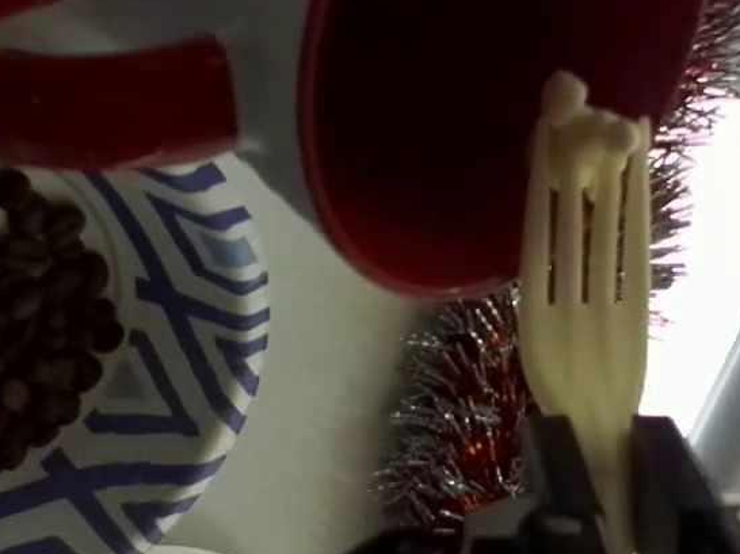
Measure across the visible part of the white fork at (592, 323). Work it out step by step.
True size ≈ 2.2 cm
Opposite edges: (518, 320), (648, 326)
Size in the image = √((648 − 518)² + (326 − 320)²) = 130 px
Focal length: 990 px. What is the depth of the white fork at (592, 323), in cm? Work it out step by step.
Distance from the camera = focal length × true size / size in the image = 990 × 2.2 / 130 = 16.8 cm
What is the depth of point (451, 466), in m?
0.373
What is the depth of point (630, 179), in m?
0.169
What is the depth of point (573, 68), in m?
0.203
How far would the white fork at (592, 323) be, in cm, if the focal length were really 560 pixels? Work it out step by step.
Distance from the camera = focal length × true size / size in the image = 560 × 2.2 / 130 = 9.5 cm
